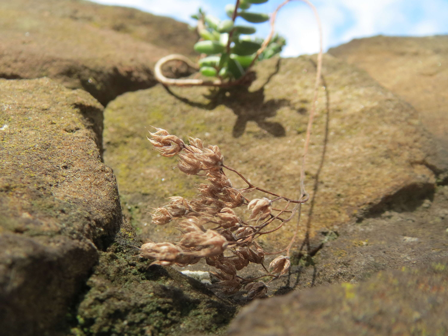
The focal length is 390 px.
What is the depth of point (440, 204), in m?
0.111
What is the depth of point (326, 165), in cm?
11.6
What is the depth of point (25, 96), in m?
0.106
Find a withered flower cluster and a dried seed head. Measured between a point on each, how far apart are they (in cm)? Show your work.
Withered flower cluster: pixel (215, 219), depth ≈ 8.3 cm
Dried seed head: pixel (161, 252), depth ≈ 7.6 cm
Gap in the image plane ≈ 1.2 cm
Depth gap = 8.3 − 7.6 = 0.7 cm
Distance = √(gap in the image plane² + depth gap²) = √(1.2² + 0.7²) = 1.4 cm
